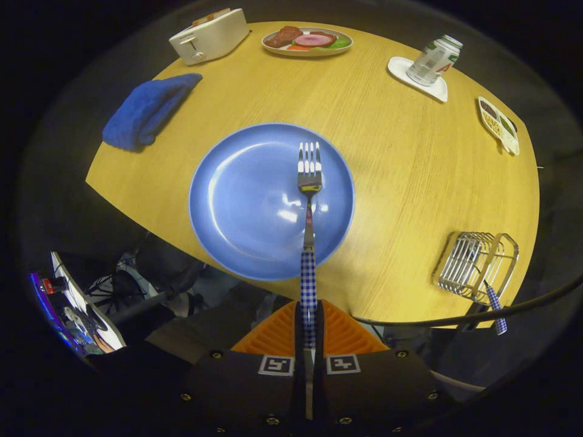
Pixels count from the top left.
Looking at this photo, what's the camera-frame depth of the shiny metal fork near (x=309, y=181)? 0.20 metres
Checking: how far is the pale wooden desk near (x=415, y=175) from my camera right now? 0.25 metres
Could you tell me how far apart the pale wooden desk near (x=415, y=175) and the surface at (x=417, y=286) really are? 0.19 metres
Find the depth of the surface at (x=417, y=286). 0.24 metres
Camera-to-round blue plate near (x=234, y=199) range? 0.26 metres
